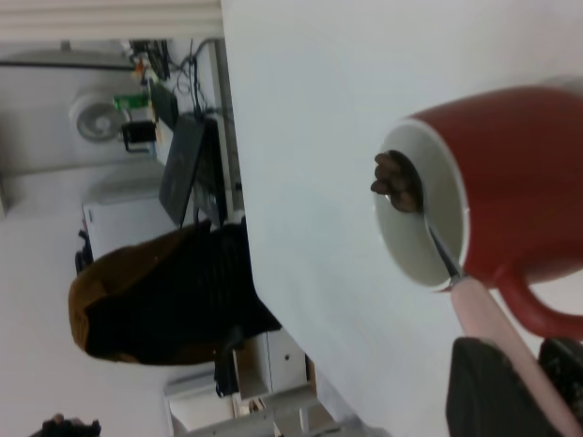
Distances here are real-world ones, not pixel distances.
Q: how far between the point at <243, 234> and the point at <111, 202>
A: 0.88 meters
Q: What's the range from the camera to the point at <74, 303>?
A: 2.33 meters
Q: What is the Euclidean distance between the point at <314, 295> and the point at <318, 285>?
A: 0.02 meters
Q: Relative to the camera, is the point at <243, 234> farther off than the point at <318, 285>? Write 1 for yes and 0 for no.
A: 1
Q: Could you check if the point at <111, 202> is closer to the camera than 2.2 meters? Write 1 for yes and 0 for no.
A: 0
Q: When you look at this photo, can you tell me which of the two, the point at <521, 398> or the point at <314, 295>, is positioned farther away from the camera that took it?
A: the point at <314, 295>
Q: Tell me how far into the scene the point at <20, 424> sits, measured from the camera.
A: 3.31 meters
